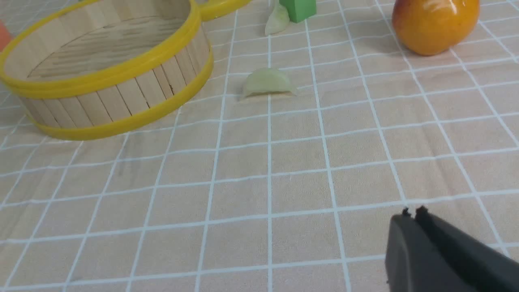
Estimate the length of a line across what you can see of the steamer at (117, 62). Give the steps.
Physical span ≈ 20.4 cm
Edge pixels: (15, 94), (206, 35)
Span in the image = √((206 - 15)² + (94 - 35)²) = 200 px
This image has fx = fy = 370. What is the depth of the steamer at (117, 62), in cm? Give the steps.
Distance from the camera = focal length × physical span / span in the image = 370 × 20.4 / 200 = 37.7 cm
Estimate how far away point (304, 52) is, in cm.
44.0
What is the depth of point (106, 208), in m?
0.31
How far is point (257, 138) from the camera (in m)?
0.34
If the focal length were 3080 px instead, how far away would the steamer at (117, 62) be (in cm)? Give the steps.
Distance from the camera = focal length × physical span / span in the image = 3080 × 20.4 / 200 = 314.2 cm
